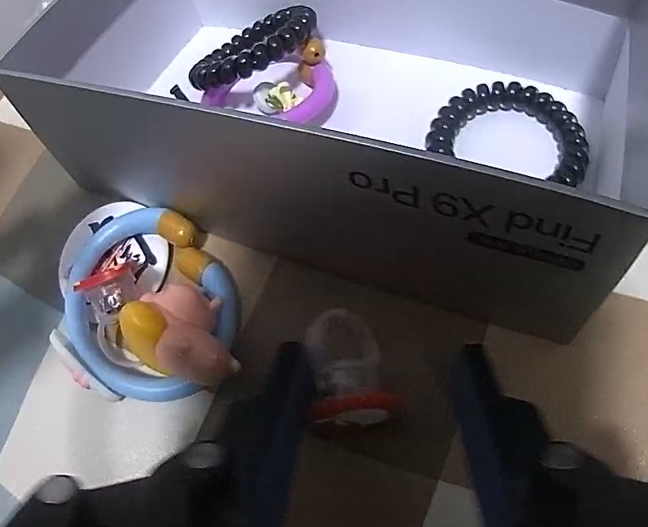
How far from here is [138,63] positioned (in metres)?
0.185

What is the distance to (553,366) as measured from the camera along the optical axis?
4.74 inches

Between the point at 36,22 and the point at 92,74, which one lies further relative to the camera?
the point at 92,74

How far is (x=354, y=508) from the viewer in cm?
11.5

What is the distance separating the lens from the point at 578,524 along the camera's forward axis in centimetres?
6.1

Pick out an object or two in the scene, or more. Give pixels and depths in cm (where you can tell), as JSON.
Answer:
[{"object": "black bead bracelet", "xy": [256, 47]}, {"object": "black coil hair tie", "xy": [507, 133]}, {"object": "box", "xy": [338, 191], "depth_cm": 10.1}, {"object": "purple bangle", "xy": [319, 94]}]

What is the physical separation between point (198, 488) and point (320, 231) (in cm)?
6.7

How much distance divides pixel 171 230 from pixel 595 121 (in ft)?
0.465

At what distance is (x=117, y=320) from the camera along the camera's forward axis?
0.448ft

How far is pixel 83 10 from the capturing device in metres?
0.150

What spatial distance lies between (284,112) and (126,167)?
0.194ft

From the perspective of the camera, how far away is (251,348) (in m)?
0.139

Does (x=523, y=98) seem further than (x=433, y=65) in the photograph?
No

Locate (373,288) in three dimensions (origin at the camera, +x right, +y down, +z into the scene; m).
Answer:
(0.014, 0.007, 0.140)

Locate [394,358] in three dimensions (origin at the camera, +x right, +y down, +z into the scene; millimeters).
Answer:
(18, 25, 130)

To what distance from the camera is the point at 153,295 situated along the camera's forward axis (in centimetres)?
12.8

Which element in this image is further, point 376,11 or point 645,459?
point 376,11

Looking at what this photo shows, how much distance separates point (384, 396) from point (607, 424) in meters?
0.059
